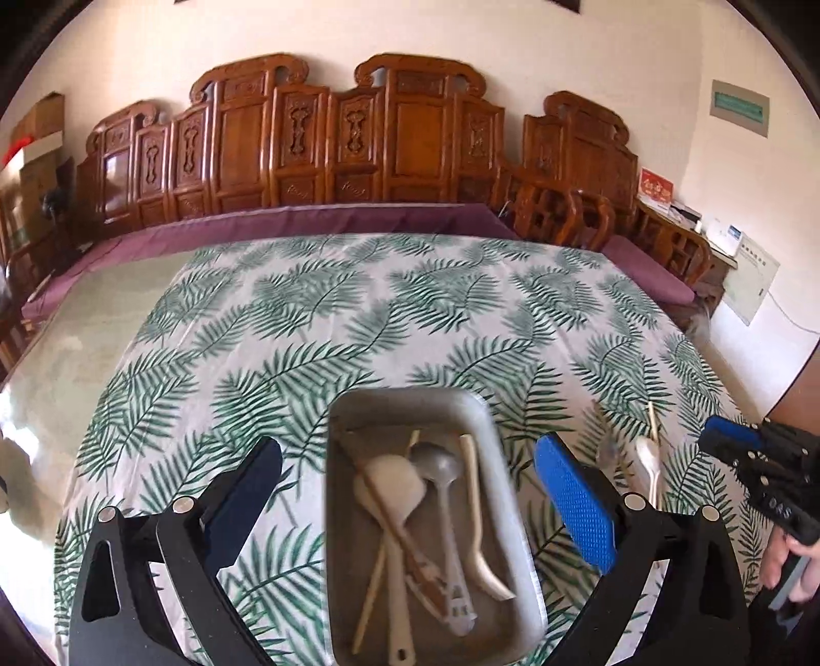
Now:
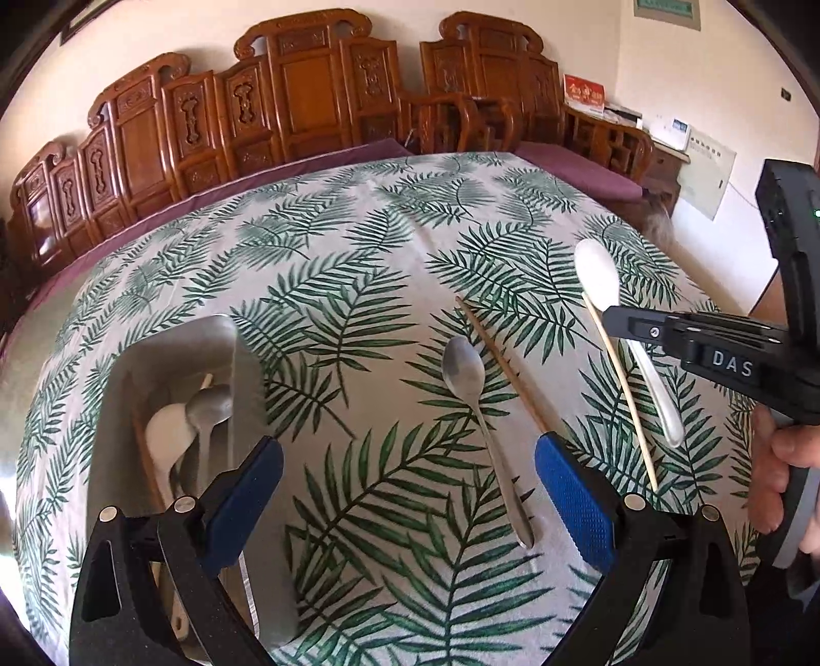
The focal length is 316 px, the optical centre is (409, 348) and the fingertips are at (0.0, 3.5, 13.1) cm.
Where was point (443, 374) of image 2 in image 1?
[597, 459]
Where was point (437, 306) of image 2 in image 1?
[583, 404]
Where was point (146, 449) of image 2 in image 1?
[375, 496]
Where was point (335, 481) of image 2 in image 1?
[536, 528]
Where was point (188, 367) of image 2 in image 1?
[398, 421]
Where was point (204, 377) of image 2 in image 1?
[411, 432]
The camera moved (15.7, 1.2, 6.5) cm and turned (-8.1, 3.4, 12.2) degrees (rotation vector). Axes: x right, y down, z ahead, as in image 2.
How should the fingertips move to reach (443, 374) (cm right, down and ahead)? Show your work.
Match in image 1: (597, 459)
Lens distortion: too large to triangulate
Depth ≈ 21.5 cm
Right of the camera = (x - centre x) · depth / focal length = (443 - 409) · 21.5 / 316 = 2.3 cm
Down from the camera = (y - centre y) · depth / focal length = (374 - 348) · 21.5 / 316 = 1.8 cm
From the fingertips = (right, down, depth) - fingertips = (2.3, 1.8, 21.5) - (0.0, 3.5, 13.1) = (2.3, -1.7, 8.4) cm
If I closed now, would that point be between the fingertips? no
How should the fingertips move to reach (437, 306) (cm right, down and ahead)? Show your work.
Match in image 1: (583, 404)
Lens distortion: too large to triangulate
Depth ≈ 25.9 cm
Right of the camera = (x - centre x) · depth / focal length = (437 - 409) · 25.9 / 316 = 2.3 cm
Down from the camera = (y - centre y) · depth / focal length = (306 - 348) · 25.9 / 316 = -3.4 cm
From the fingertips = (right, down, depth) - fingertips = (2.3, -3.4, 25.9) - (0.0, 3.5, 13.1) = (2.3, -6.9, 12.8) cm
If I closed now, would that point be between the fingertips? no
